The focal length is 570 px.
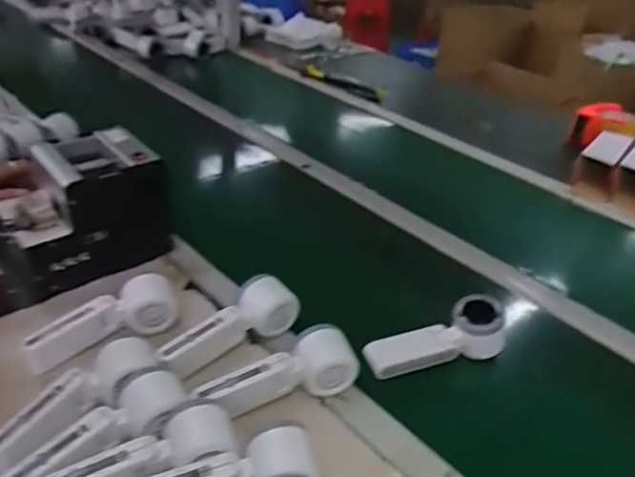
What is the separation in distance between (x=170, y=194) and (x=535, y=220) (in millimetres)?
893

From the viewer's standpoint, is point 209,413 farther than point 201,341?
No

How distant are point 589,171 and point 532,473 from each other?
53.1 centimetres

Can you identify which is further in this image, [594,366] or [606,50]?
[606,50]

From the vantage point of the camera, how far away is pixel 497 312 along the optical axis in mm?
640

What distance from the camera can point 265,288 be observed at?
0.643m

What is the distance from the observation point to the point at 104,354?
1.775ft

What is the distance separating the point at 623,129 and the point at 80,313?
1075 millimetres

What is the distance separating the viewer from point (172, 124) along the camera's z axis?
1387 mm

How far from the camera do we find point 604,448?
0.776 metres

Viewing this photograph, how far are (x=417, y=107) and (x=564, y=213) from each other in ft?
2.253

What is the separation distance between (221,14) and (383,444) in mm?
1144

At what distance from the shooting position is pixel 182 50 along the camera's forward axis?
1316mm

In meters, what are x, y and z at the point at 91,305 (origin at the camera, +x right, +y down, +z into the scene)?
(-0.238, 0.071, 0.599)

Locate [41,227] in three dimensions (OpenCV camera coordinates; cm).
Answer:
(-31.1, -1.2, 64.3)

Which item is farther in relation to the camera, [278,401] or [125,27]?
[125,27]

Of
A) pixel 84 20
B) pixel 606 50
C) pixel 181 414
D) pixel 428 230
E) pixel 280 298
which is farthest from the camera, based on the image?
pixel 606 50

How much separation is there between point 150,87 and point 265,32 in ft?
1.071

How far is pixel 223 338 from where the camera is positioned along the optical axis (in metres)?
0.614

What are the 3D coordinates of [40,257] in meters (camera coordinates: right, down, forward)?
(-0.309, 0.021, 0.637)

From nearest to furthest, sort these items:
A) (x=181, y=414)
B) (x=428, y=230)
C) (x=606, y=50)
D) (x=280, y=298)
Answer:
1. (x=181, y=414)
2. (x=280, y=298)
3. (x=428, y=230)
4. (x=606, y=50)

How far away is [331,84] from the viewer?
1302 millimetres

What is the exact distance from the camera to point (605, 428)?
0.772 metres
